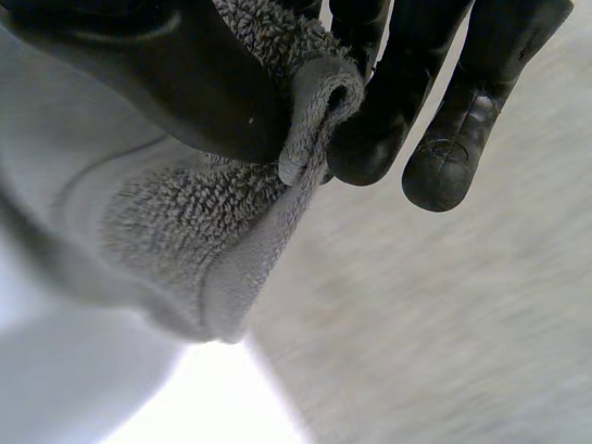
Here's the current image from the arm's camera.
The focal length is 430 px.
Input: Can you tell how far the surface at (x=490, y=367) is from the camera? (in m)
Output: 0.562m.
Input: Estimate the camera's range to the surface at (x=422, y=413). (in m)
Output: 0.591m.
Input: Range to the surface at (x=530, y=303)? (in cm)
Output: 54.0cm.
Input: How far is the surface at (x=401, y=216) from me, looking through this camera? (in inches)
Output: 22.3in.
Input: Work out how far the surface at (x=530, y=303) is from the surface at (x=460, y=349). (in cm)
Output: 10.7cm.
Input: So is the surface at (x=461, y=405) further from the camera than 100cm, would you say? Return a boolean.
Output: False
